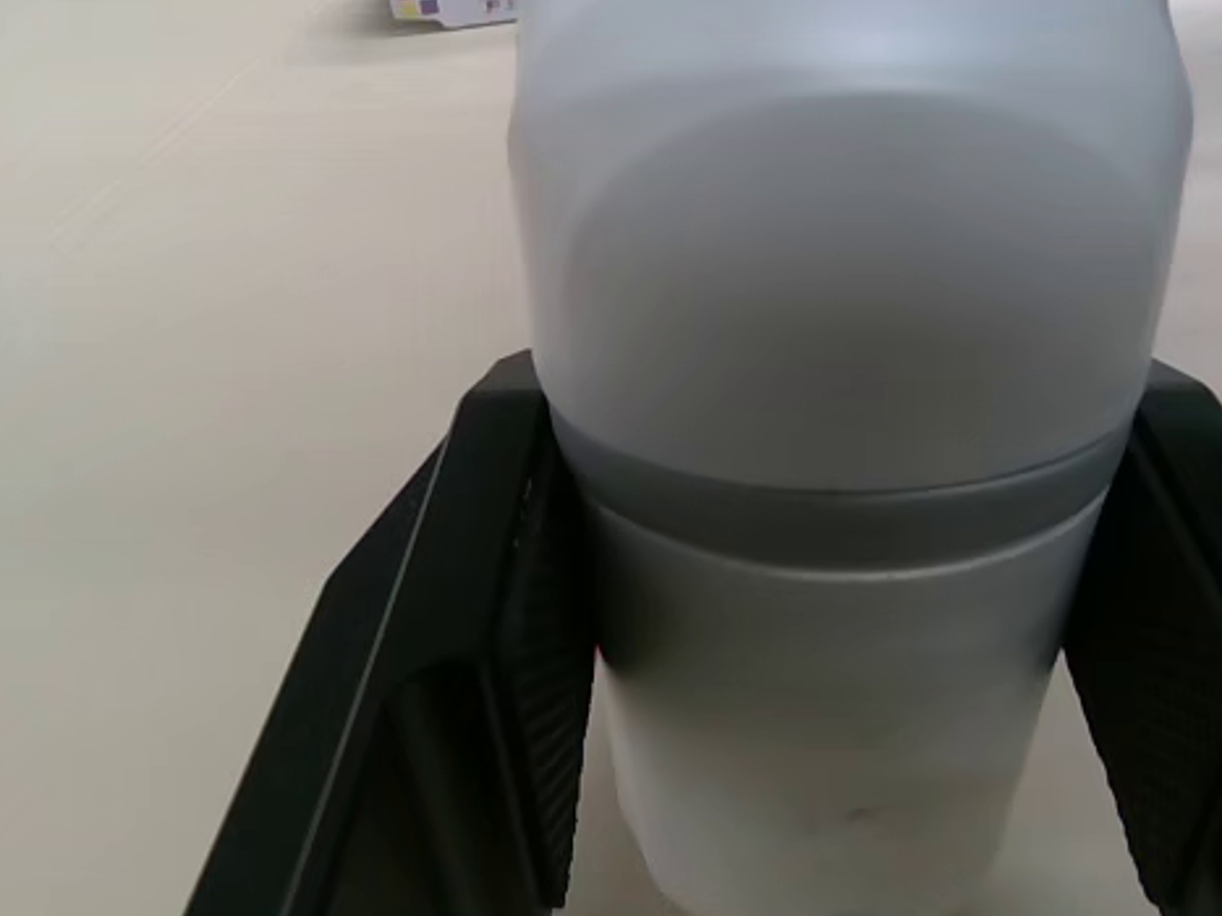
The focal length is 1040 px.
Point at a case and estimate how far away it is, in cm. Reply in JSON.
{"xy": [851, 202], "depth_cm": 5.7}
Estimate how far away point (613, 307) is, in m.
0.062
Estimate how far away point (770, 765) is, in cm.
8.0
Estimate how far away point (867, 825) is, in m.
0.084
